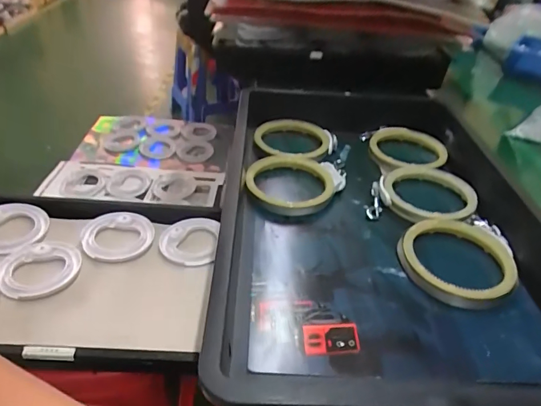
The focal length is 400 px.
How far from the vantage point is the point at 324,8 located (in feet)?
2.244

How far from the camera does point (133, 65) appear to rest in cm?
234.1

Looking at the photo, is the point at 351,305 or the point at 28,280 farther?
the point at 28,280

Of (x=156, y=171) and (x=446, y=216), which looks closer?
(x=446, y=216)

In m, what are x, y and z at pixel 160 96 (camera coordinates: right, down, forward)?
(-0.579, -0.558, 2.123)

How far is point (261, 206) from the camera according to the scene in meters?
0.541

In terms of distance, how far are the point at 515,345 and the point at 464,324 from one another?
47mm

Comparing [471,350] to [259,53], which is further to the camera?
[259,53]

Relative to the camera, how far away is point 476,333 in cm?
41.0

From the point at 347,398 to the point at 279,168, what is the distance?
38.8 cm

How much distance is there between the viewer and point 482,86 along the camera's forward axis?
1313 mm

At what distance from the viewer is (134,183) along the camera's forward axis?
49.04 inches

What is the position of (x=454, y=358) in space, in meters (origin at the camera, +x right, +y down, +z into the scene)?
(0.177, 0.150, 0.390)

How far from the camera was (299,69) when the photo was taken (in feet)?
2.866

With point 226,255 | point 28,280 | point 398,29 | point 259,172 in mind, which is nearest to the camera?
point 226,255

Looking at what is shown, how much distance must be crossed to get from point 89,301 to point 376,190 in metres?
0.505

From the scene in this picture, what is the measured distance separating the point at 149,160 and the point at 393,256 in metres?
1.131

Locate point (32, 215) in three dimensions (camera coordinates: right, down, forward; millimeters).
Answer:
(-468, 25, 795)

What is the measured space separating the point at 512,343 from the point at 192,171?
1.102 meters

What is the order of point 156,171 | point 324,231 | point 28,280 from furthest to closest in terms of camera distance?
point 156,171 → point 28,280 → point 324,231

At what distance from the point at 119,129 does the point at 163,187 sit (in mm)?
397

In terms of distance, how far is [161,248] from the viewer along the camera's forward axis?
0.780m

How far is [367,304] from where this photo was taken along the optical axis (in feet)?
1.397
